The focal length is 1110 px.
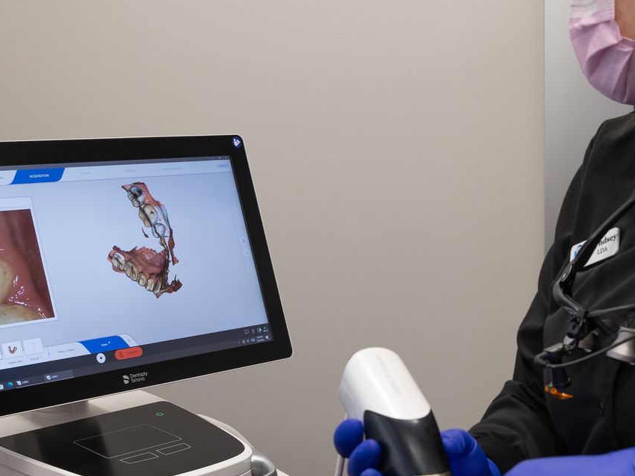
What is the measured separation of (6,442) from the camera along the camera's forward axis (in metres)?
1.37

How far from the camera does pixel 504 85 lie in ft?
6.81

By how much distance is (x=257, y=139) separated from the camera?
2154 mm

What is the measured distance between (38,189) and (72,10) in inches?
34.9

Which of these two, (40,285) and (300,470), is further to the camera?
(300,470)

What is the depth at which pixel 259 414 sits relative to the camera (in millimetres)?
2194

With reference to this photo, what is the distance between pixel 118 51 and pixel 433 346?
0.82 metres

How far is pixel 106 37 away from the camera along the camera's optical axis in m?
2.18

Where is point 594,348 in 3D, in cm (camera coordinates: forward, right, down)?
(108, 27, 11)

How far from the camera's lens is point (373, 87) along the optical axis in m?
2.12

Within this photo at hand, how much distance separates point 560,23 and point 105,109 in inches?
34.2

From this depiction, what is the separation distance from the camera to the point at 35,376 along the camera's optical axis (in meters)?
1.34

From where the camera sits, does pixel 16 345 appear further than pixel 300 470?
No

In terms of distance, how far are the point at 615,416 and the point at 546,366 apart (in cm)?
10

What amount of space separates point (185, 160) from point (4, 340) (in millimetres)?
343

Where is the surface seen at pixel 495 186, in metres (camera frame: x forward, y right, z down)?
(2.10, 0.34, -0.10)

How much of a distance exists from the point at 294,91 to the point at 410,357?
551mm

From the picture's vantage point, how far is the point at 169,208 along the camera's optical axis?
1.47 meters

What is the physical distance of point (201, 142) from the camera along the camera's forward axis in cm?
152

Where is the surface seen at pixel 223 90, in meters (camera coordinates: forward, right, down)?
(2.16, -0.17, -0.28)

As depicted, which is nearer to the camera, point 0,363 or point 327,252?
point 0,363
